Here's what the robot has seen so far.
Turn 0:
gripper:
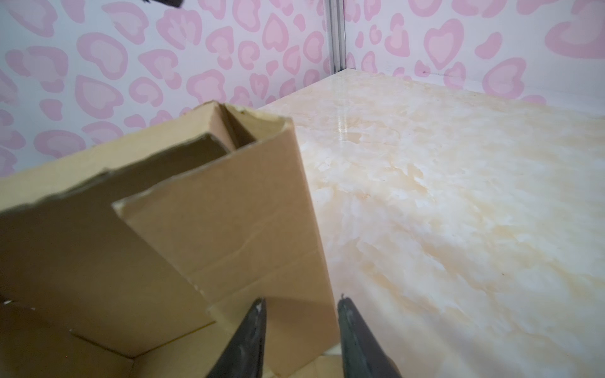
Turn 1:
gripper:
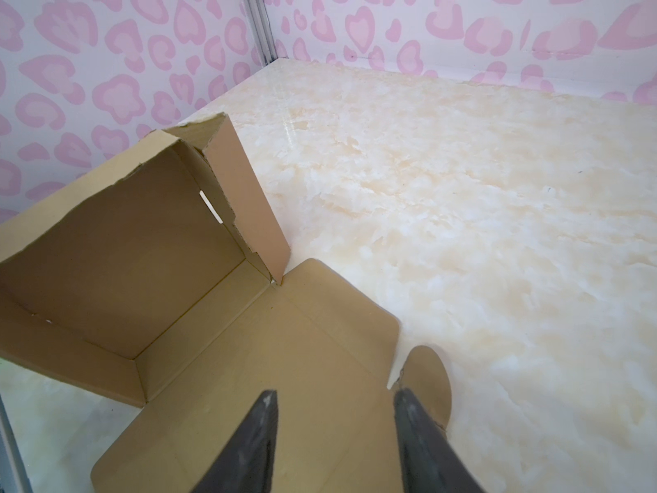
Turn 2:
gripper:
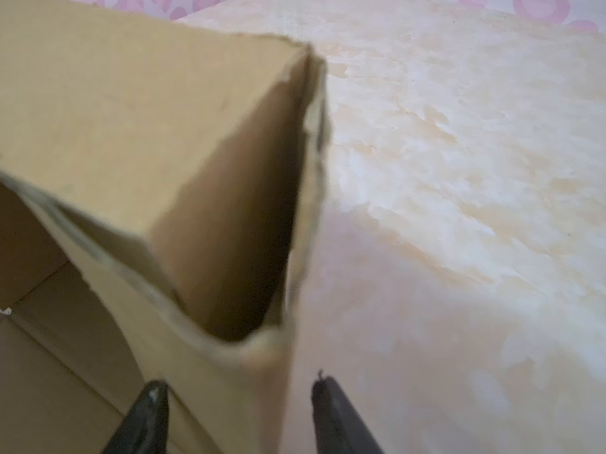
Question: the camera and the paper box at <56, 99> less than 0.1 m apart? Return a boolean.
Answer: true

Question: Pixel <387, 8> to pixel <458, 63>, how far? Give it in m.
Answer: ~0.156 m

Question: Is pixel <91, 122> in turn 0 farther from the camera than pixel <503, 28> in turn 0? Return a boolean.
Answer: true

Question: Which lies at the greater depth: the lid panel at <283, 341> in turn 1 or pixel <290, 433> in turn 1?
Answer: the lid panel at <283, 341> in turn 1

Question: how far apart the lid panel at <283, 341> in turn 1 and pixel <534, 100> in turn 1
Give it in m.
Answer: ~0.489 m

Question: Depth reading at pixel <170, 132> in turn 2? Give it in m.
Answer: ~0.054 m

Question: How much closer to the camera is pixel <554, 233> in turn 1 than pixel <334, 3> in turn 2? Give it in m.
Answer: 0.223 m

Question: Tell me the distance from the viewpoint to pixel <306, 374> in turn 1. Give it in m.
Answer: ~0.237 m

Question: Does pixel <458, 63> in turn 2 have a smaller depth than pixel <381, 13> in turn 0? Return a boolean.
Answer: true

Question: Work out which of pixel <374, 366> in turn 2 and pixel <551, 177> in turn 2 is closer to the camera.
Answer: pixel <374, 366> in turn 2

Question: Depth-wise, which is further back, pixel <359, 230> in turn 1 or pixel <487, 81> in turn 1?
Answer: pixel <487, 81> in turn 1

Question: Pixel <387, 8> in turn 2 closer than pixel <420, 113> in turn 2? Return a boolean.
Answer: false

